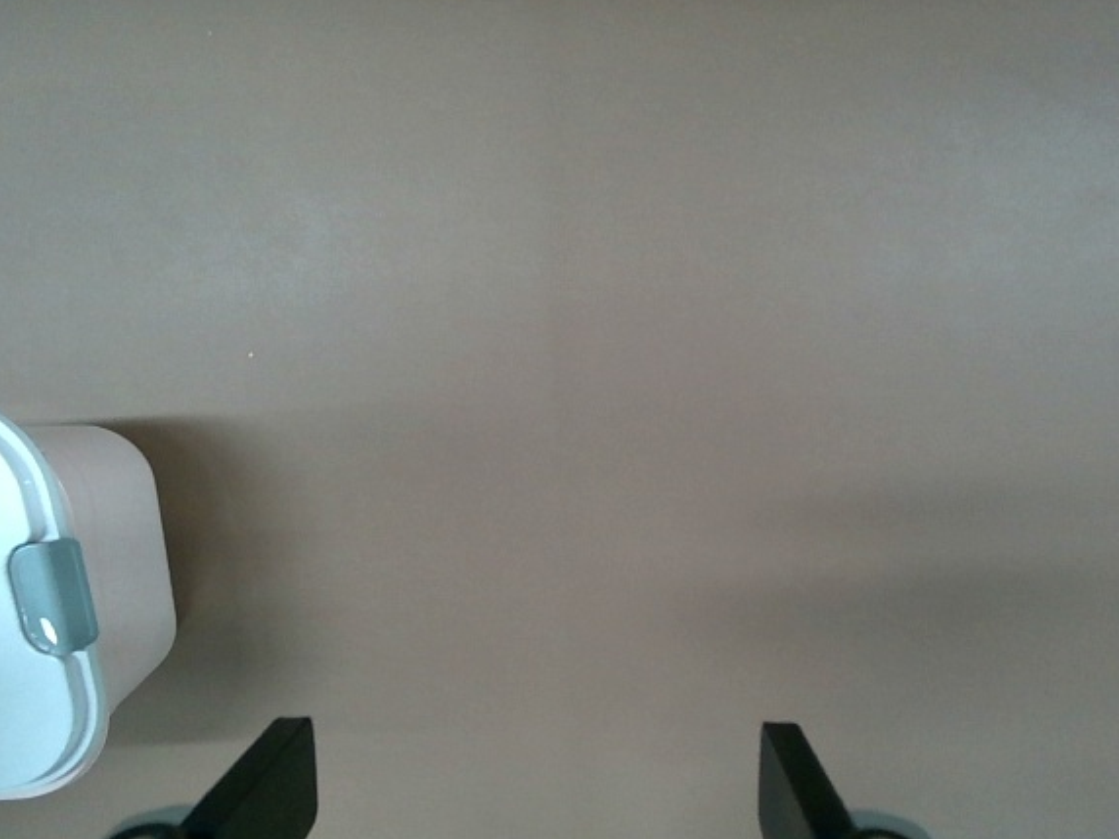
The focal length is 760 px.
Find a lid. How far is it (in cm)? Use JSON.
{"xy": [36, 718], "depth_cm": 42.5}
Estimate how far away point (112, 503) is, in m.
0.49
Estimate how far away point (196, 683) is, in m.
0.60
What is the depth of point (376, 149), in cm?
52.6
